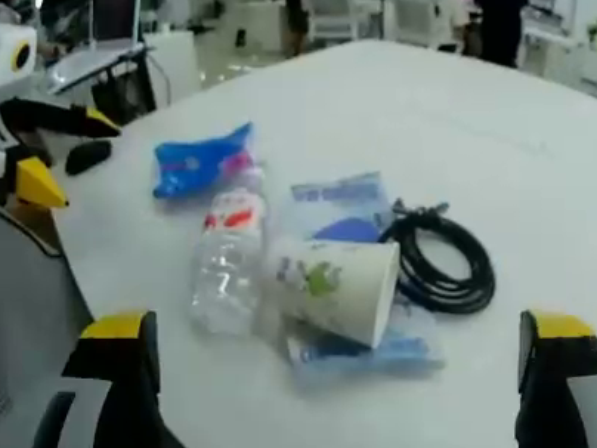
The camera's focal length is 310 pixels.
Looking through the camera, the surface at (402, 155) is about 16 in away.
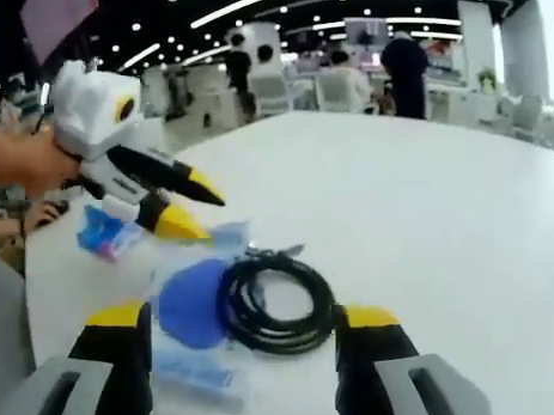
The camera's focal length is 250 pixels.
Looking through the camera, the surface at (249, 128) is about 37 in away.
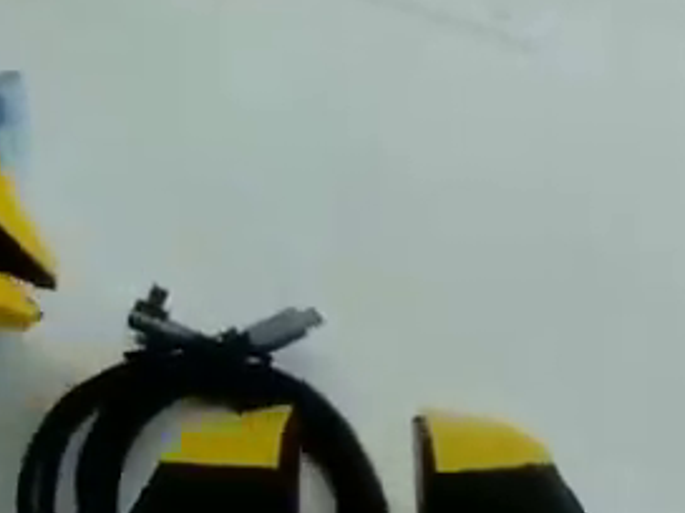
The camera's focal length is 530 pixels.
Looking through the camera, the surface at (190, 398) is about 7 in away.
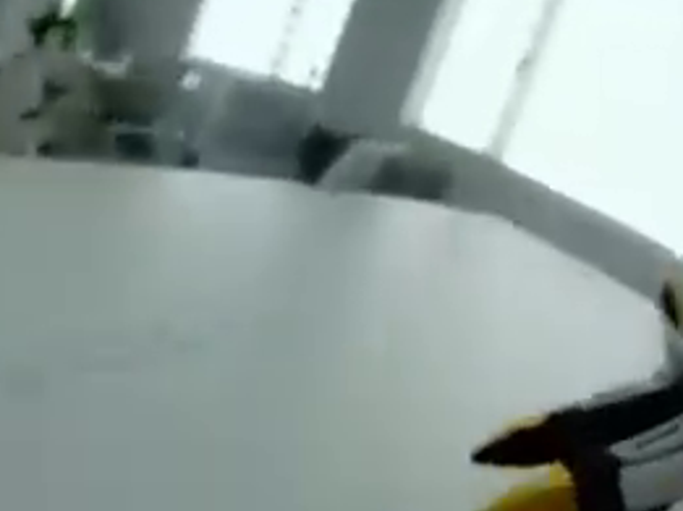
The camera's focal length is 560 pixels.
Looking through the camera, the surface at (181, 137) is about 100 in away.
